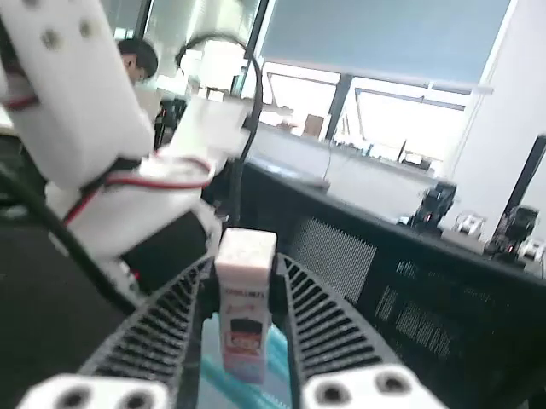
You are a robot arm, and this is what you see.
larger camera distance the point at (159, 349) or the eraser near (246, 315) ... the eraser near (246, 315)
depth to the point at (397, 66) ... 9 feet
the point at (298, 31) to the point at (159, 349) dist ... 11 feet
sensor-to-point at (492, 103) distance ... 8 feet
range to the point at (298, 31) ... 10 feet
